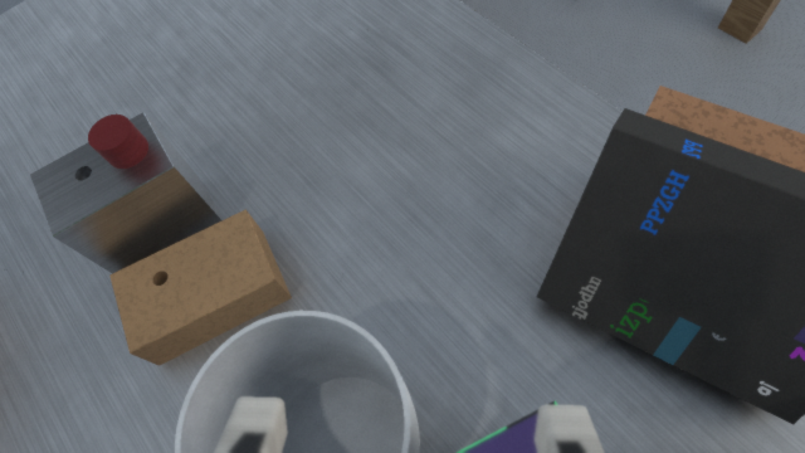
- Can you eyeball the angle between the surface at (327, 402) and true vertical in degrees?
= 90
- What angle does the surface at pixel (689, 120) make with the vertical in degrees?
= 90
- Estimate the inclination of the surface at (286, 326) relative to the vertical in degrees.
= 0
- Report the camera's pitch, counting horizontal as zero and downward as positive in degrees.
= 63
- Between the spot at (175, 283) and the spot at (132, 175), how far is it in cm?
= 6.0
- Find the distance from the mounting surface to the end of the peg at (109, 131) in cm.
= 1.6
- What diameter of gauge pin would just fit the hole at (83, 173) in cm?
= 0.9
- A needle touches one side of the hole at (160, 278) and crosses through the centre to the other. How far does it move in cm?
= 0.9
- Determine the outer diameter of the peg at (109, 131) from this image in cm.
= 2.2
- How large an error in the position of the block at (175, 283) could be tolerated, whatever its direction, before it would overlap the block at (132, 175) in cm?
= 0.7
